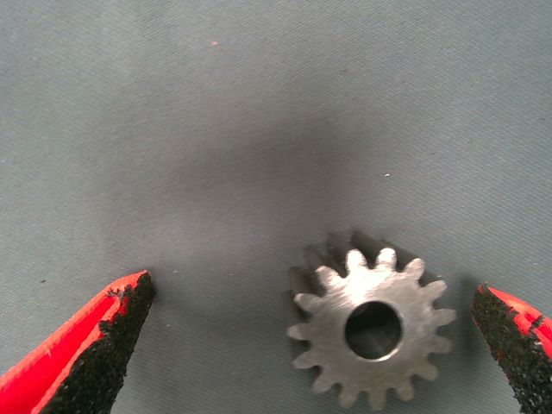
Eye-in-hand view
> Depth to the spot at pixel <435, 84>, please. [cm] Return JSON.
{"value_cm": 10.0}
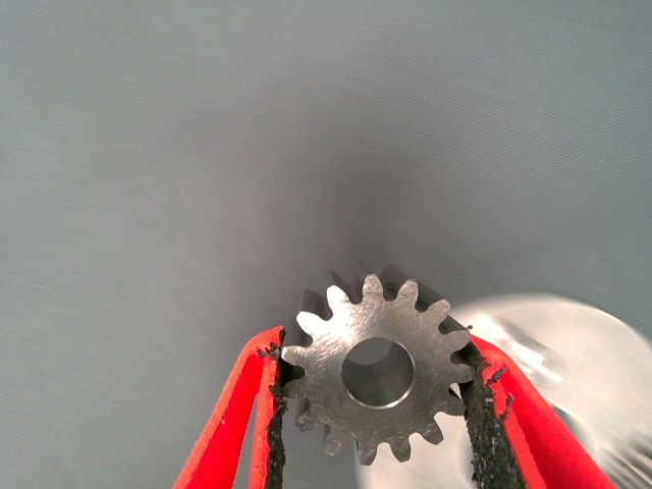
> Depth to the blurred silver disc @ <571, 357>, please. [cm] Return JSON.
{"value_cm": 17.1}
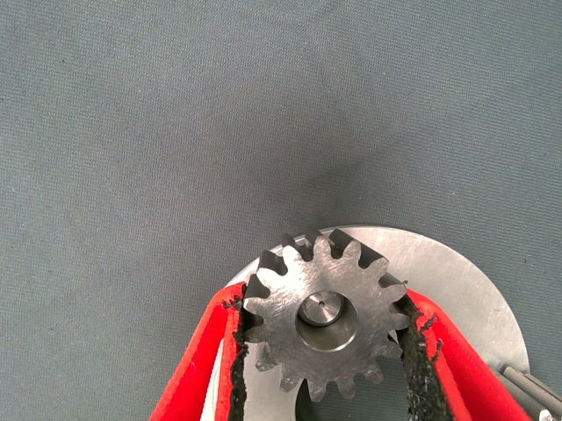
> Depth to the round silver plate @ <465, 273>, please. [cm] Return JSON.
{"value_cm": 13.9}
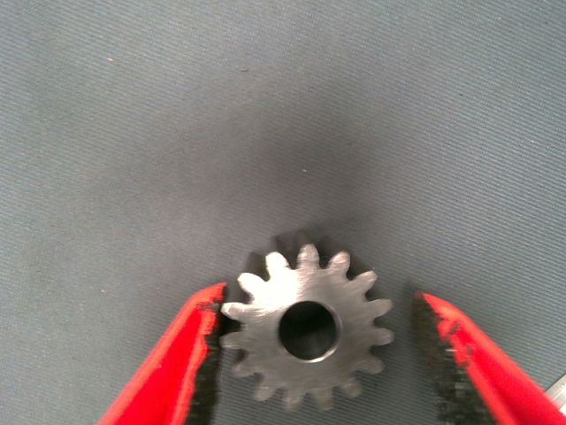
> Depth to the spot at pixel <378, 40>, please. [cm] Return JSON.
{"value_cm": 9.9}
